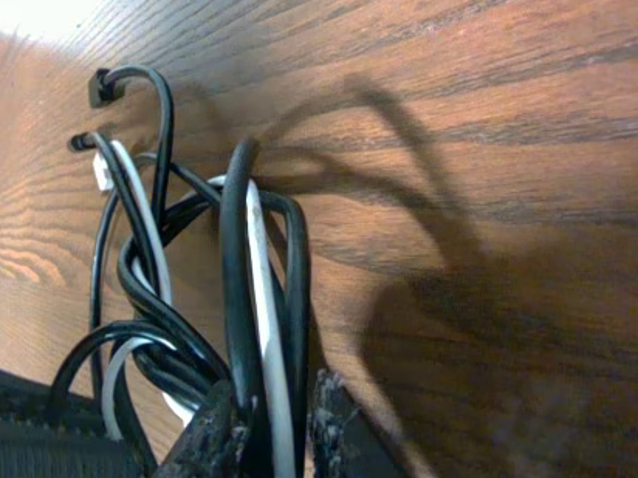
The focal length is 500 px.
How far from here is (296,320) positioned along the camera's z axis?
0.335 feet

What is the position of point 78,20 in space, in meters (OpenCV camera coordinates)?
(-0.152, -0.138, 0.302)

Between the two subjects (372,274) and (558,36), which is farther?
(372,274)

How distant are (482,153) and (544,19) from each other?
24mm

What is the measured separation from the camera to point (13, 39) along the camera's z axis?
0.472 meters

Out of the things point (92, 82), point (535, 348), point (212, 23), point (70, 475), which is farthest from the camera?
point (92, 82)

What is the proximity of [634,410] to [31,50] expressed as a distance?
47.0cm

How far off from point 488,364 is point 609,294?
0.023 metres

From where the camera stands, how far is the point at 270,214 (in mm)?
140

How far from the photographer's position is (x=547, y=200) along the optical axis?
8.8cm

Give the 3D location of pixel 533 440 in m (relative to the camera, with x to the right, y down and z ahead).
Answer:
(0.035, 0.033, 0.086)

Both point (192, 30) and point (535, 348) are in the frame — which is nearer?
point (535, 348)

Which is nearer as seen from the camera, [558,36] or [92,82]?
[558,36]

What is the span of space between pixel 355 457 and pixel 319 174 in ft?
0.253

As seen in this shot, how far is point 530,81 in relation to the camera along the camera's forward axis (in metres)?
0.091

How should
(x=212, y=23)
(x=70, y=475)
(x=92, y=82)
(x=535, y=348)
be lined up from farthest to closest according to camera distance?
(x=92, y=82), (x=212, y=23), (x=70, y=475), (x=535, y=348)

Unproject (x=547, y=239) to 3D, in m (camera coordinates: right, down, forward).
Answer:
(0.037, 0.000, 0.087)

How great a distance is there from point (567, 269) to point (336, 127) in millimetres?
63

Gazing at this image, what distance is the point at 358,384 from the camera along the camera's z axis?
114mm

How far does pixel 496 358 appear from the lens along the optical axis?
0.092 meters

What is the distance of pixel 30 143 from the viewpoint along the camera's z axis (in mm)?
379

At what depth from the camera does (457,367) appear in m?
0.097
